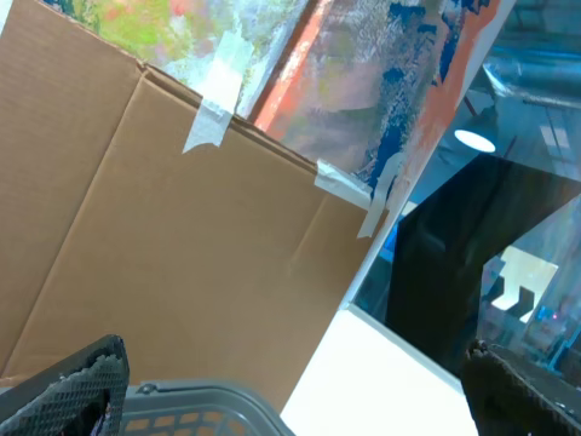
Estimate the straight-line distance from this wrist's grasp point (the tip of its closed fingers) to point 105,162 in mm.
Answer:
424

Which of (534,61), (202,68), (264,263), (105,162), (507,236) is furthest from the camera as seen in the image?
(534,61)

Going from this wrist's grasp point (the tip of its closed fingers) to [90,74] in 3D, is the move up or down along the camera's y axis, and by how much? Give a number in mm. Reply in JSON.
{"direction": "up", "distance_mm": 183}

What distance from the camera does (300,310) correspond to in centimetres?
80.3

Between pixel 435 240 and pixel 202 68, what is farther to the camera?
pixel 435 240

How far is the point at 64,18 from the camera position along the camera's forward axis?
0.376m

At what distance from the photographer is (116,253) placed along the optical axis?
1.644ft

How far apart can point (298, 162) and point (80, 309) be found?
376 mm

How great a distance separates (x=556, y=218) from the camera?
0.685 meters

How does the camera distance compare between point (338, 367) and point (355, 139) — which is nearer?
point (355, 139)

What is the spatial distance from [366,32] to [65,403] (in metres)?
0.672

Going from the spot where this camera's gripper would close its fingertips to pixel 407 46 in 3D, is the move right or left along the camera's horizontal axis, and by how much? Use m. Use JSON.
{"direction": "right", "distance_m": 0.210}

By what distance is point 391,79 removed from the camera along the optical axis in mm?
711

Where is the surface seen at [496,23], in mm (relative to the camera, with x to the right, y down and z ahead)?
(453, -427, 853)

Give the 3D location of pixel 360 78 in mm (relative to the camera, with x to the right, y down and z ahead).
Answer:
(117, -235, 660)

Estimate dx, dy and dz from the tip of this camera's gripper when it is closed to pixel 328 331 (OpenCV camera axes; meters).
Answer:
(0.088, 0.228, 0.812)

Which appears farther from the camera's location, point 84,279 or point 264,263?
point 264,263

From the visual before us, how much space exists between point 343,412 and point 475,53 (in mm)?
829

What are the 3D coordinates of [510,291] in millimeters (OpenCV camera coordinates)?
(398, 133, 705)

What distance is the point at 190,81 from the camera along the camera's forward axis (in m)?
0.481

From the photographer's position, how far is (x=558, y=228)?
26.72 inches

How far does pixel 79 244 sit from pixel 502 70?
857 mm

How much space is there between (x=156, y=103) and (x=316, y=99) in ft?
0.847

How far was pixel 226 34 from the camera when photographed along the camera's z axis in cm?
48.9

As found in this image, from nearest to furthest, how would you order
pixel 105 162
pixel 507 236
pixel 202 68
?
pixel 105 162 → pixel 202 68 → pixel 507 236

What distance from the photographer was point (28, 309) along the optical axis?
45.8cm

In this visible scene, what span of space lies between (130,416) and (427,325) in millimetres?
574
